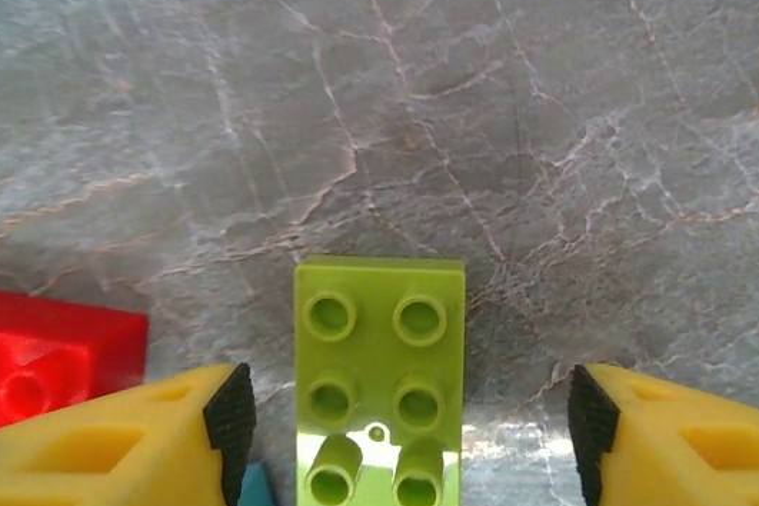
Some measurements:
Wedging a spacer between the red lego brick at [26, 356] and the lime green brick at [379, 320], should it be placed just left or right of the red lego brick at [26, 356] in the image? Right
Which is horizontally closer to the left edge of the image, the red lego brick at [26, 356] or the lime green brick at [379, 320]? The red lego brick
